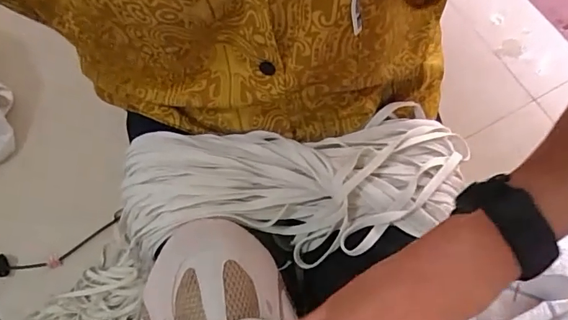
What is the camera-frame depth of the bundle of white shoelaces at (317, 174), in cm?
38.4
